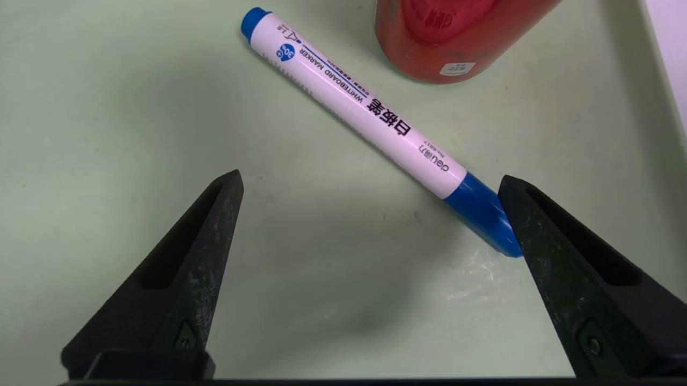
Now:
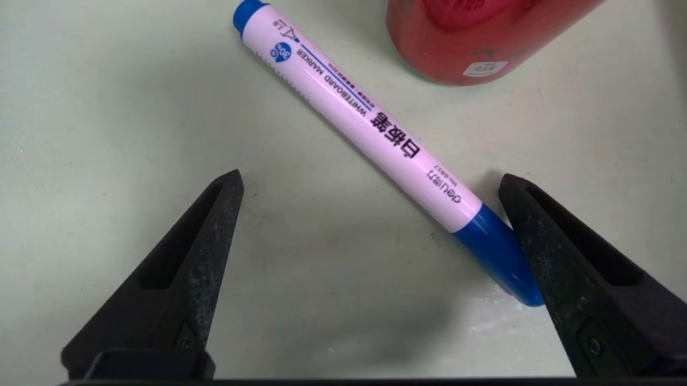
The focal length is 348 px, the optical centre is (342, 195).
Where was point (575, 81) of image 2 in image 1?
[536, 82]
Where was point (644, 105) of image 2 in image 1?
[594, 102]
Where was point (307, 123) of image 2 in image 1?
[305, 115]
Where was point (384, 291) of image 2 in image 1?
[373, 264]
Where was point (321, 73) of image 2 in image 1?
[321, 68]
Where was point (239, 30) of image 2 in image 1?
[247, 36]
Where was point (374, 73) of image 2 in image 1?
[364, 72]
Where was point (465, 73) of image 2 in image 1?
[441, 72]
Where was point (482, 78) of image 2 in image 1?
[455, 76]
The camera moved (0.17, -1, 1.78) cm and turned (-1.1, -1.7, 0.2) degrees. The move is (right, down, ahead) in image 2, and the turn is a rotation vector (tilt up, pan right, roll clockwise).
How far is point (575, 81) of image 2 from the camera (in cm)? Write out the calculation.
Match in image 1: (536, 82)
Lens distortion: small
Without the rotation = (536, 82) rotated by (1.1, 1.7, -0.2) degrees = (551, 72)
Shift in x = 551 − 575 = -24 px
Pixels from centre = 551 − 342 = 209 px
Depth = (focal length × move right − pixels from centre × move ahead) / shift = (348 × 0.17 − 209 × 1.78) / (-24) = (59.16 − 372.02) / (-24) = -312.86 / (-24) = 13.0 cm
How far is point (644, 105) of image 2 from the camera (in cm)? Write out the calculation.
Match in image 1: (594, 102)
Lens distortion: small
Without the rotation = (594, 102) rotated by (1.1, 1.7, -0.2) degrees = (611, 92)
Shift in x = 611 − 644 = -33 px
Pixels from centre = 611 − 342 = 269 px
Depth = (focal length × move right − pixels from centre × move ahead) / shift = (348 × 0.17 − 269 × 1.78) / (-33) = (59.16 − 478.82) / (-33) = -419.66 / (-33) = 12.7 cm
